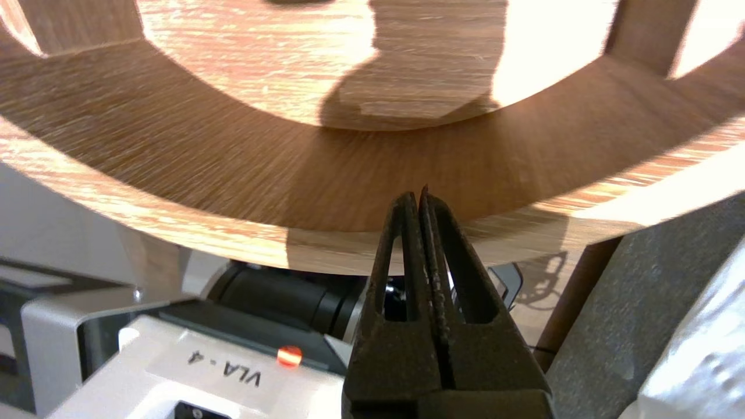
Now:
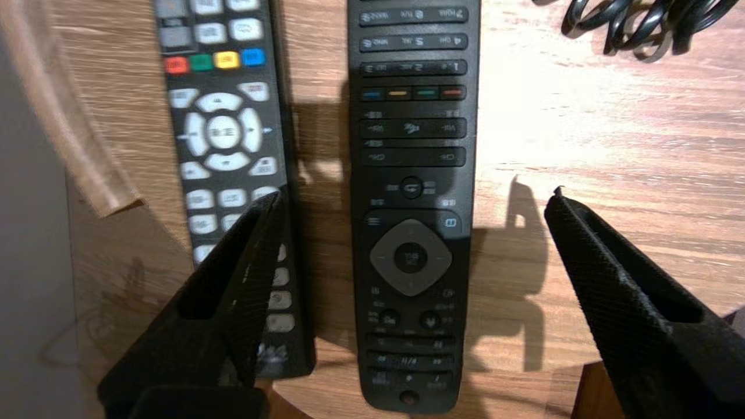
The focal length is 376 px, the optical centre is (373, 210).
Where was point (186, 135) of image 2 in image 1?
out of view
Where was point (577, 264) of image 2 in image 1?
on the gripper
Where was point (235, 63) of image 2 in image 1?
out of view
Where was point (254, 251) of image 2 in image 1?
on the gripper
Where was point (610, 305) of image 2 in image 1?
on the gripper
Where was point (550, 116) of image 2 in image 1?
out of view
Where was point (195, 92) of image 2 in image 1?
out of view
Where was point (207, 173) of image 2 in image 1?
out of view
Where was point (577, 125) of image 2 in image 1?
out of view
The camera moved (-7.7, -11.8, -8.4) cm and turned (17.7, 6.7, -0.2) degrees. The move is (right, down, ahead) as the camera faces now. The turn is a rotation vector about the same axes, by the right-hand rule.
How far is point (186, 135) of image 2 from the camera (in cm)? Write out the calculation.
Match in image 1: out of view, so can't triangulate
Depth ≈ 15.4 cm
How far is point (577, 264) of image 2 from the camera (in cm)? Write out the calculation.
Match in image 1: it moves with the camera, so can't triangulate
Depth ≈ 9.8 cm
